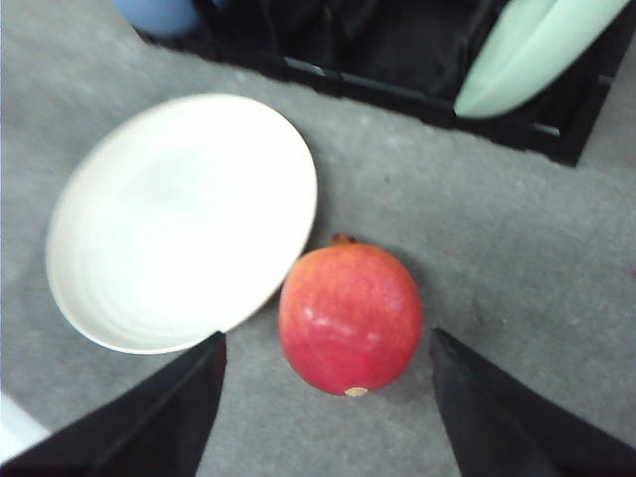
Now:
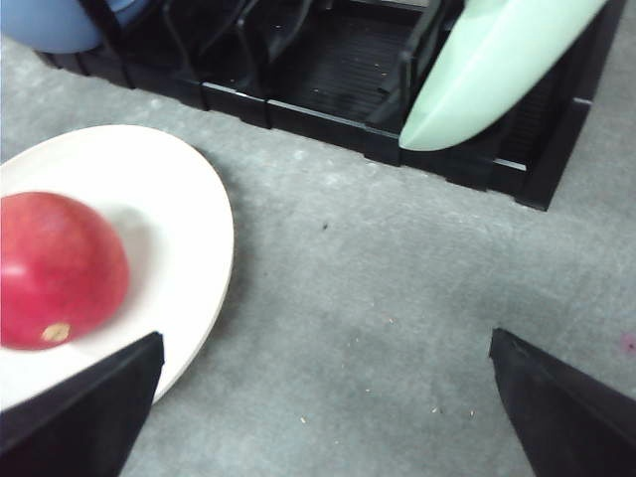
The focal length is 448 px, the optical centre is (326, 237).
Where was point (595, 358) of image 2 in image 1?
[606, 283]
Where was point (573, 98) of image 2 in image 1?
[599, 75]
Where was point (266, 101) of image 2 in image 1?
[339, 74]
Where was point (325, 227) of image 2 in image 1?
[387, 180]
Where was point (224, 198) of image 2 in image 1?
[305, 155]
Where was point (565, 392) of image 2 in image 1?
on the gripper
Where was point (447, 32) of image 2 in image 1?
[496, 16]
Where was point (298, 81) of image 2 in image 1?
[364, 57]
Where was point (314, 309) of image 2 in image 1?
[379, 243]
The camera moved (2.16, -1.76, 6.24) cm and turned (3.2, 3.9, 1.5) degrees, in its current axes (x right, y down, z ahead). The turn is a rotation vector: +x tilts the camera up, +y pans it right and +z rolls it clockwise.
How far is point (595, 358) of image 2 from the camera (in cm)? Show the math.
Match in image 1: (606, 283)
Lens distortion: small
With the camera's turn undone = (606, 283) rotated by (-3.2, -3.9, -1.5) degrees = (568, 299)
Disparity in y = 299 − 358 = -59 px
Pixels from centre = 299 − 237 = 62 px
Depth = (focal length × move down − pixels from centre × move ahead) / disparity = (448 × (-1.76) − 62 × 6.24) / (-59) = (-788.48 − 386.88) / (-59) = -1175.36 / (-59) = 19.9 cm
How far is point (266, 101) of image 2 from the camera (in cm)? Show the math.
Match in image 1: (339, 74)
Lens distortion: small
With the camera's turn undone = (339, 74) rotated by (-3.2, -3.9, -1.5) degrees = (305, 102)
Disparity in x = 305 − 266 = 39 px
Pixels from centre = 305 − 326 = -21 px
Depth = (focal length × move right − pixels from centre × move ahead) / disparity = (448 × 2.16 − (-21) × 6.24) / 39 = (967.68 − (-131.04)) / 39 = 1098.72 / 39 = 28.2 cm
